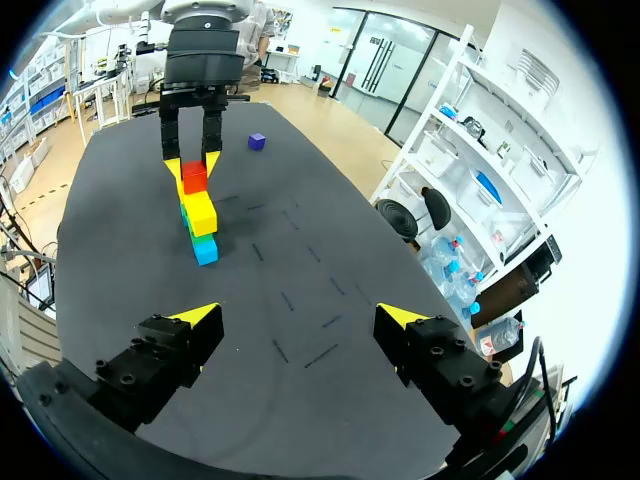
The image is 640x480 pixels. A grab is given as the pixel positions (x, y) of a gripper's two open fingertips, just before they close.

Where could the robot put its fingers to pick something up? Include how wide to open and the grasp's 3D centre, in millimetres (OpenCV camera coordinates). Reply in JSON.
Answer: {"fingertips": [[244, 142], [267, 145]], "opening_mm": 62, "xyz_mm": [-128, -224, 489]}

